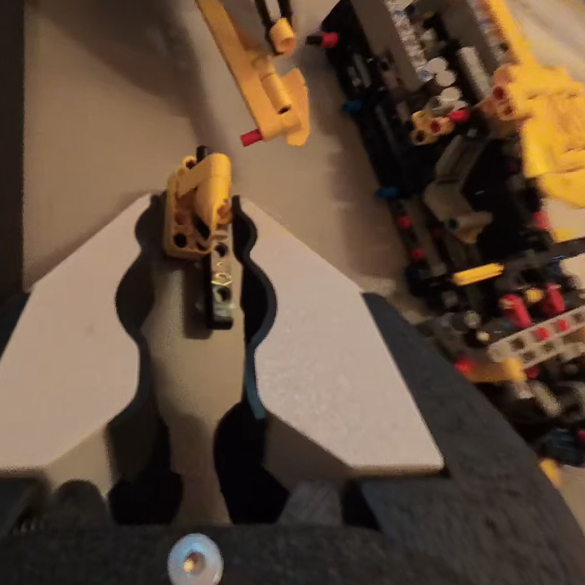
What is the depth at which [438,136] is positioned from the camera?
218 mm

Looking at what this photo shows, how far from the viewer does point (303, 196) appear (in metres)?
0.205

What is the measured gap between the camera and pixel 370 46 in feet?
0.728

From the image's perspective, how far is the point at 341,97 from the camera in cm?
23.7

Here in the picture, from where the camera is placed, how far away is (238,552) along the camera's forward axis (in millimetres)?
54

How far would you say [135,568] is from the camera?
0.163 feet

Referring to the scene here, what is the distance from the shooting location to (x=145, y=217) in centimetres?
11.5

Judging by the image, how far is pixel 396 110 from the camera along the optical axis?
219 mm

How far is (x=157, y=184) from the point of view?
6.49 inches
